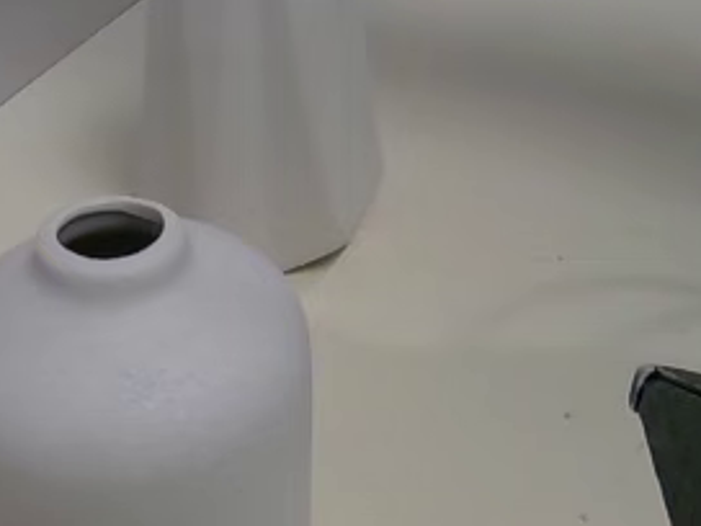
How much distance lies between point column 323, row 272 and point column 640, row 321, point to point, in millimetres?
Estimated: 95 mm.
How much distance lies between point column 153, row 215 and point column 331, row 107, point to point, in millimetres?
Estimated: 132 mm.
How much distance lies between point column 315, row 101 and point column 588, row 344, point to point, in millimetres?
Estimated: 106 mm.
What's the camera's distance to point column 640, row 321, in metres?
Looks like 0.312 m.
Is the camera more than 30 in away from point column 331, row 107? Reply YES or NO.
NO.
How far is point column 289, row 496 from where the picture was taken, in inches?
Point column 289, row 496 sits about 8.0 in away.
